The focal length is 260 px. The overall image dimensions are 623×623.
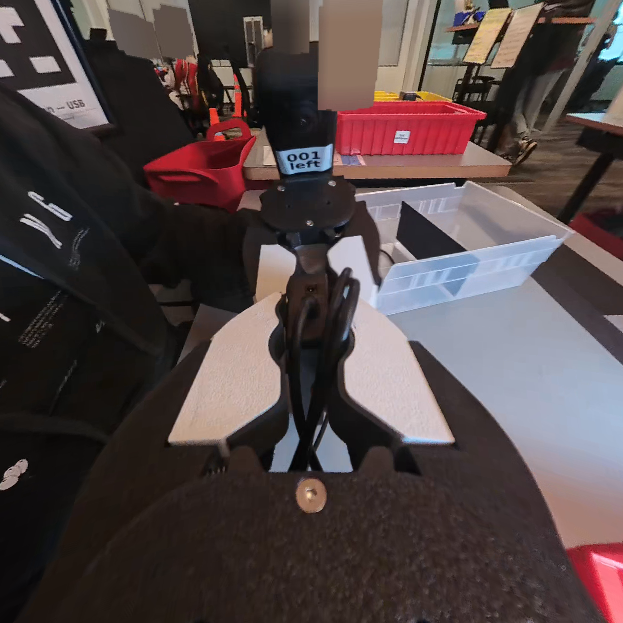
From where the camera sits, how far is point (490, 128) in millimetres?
3395

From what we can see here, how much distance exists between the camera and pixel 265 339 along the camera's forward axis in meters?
0.09

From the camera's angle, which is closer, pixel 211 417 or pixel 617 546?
pixel 211 417

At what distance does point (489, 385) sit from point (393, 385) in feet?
0.99

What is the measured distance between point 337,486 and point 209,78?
15.784ft

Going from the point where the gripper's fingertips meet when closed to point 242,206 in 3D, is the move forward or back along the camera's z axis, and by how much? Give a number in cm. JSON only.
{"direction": "forward", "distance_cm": 52.0}

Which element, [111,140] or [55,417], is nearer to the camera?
[55,417]

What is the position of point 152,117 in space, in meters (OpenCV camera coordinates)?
(-0.545, -0.666, 0.900)

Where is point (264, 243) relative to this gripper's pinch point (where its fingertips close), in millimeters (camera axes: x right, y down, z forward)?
(-34, -42, 48)

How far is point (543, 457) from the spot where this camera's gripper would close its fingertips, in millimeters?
290

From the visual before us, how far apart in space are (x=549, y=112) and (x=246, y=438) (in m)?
6.82

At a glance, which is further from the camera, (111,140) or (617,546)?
(111,140)

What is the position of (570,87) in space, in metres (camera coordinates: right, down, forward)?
(3.851, -3.330, 3.885)

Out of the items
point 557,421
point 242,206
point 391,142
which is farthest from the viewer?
point 391,142

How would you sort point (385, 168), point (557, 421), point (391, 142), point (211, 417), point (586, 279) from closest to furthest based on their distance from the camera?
1. point (211, 417)
2. point (557, 421)
3. point (586, 279)
4. point (385, 168)
5. point (391, 142)

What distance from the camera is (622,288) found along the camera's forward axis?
0.43m

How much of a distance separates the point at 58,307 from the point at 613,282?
2.528ft

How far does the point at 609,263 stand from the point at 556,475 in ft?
1.54

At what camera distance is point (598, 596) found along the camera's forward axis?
0.15 metres

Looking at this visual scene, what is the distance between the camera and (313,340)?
10.8cm

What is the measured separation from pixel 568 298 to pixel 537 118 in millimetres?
6477

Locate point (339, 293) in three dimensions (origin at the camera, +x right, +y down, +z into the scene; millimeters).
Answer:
(11, -7, 103)

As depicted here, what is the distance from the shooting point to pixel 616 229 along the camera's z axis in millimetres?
1548

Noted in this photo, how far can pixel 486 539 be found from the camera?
0.04 m

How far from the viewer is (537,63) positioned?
2.38m

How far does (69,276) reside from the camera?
24.8cm

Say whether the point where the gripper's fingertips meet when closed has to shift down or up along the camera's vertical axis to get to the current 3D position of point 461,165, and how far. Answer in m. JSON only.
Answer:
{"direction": "up", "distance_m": 0.396}
